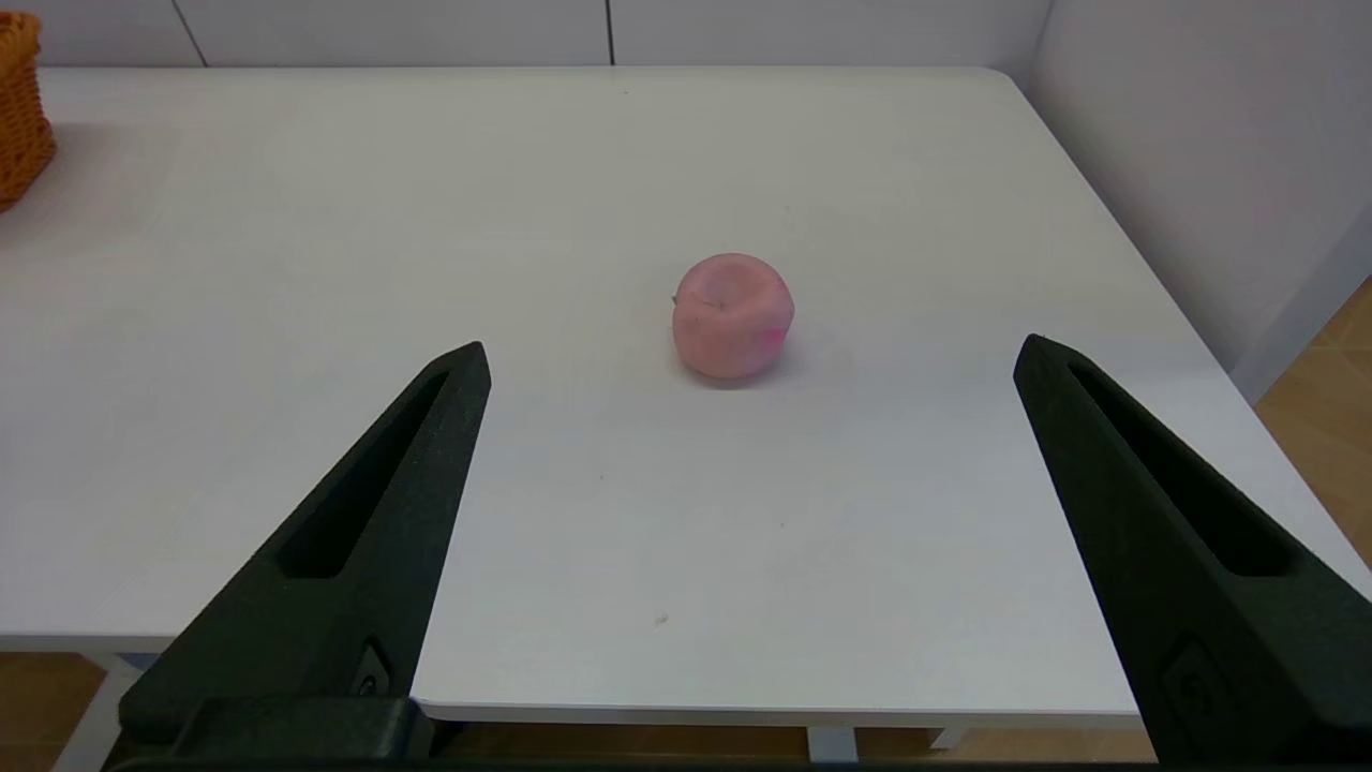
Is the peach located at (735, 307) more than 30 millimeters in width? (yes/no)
yes

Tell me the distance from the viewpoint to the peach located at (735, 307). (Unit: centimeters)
31.7 centimeters

